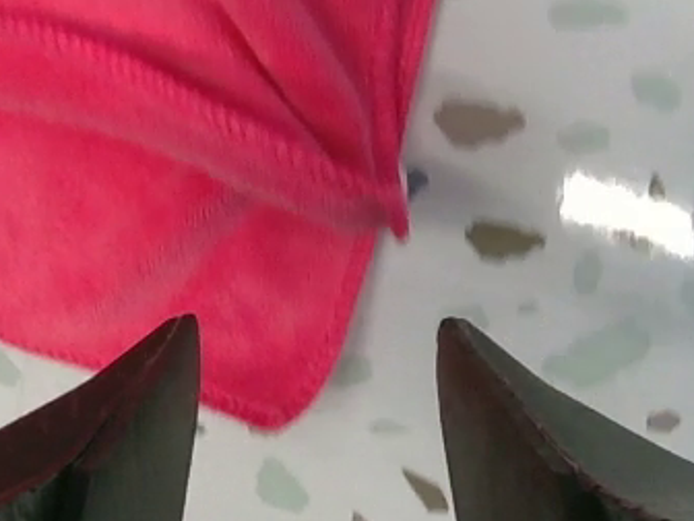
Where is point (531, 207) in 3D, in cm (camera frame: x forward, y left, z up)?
(20.0, -4.5, 1.3)

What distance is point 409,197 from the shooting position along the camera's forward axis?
0.20 meters

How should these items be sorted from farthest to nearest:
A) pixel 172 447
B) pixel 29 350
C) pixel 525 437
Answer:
pixel 29 350 → pixel 172 447 → pixel 525 437

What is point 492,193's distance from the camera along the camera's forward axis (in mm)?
200

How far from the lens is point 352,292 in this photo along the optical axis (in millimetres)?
213

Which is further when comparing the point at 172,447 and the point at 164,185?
the point at 164,185

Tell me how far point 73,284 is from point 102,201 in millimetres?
28

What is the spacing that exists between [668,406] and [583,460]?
0.474ft

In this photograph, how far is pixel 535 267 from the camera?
20.6 cm

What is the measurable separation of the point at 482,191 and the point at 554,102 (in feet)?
0.09

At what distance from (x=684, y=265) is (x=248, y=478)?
0.14m

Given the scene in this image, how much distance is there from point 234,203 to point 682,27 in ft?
0.37

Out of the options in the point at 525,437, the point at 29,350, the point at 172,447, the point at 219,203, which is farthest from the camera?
the point at 29,350

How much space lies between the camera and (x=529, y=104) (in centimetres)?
19.0

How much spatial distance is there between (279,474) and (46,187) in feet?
0.35

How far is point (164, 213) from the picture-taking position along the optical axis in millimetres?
213

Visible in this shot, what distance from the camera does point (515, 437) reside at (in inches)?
3.64

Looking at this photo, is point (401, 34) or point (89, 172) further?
point (89, 172)

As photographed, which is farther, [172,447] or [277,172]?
[277,172]

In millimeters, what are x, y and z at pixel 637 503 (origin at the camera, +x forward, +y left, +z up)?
(71, -25, -21)

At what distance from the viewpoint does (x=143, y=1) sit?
187 mm

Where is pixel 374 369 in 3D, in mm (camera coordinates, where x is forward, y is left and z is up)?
(226, -8, -30)

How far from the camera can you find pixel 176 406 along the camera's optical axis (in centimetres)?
12.1
